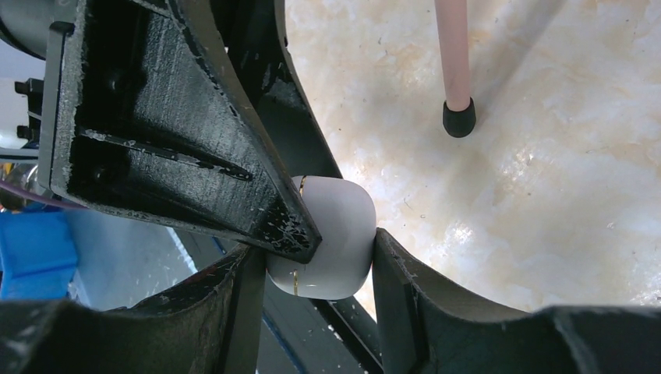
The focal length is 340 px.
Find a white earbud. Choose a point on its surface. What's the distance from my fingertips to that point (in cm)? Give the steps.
Where the fingertips would meet: at (321, 236), depth ≈ 14.9 cm
White earbud: at (326, 280), depth ≈ 12.7 cm
Ahead = object depth - fingertip depth = 12.7 - 14.9 = -2.2 cm
Right of the fingertips ≈ 0.3 cm
Down from the fingertips ≈ 1.4 cm
Distance = sqrt(ahead^2 + right^2 + down^2) = sqrt((-2.2)^2 + 0.3^2 + 1.4^2) = 2.6 cm
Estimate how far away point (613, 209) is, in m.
0.18
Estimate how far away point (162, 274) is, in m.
0.48
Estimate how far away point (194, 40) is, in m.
0.09
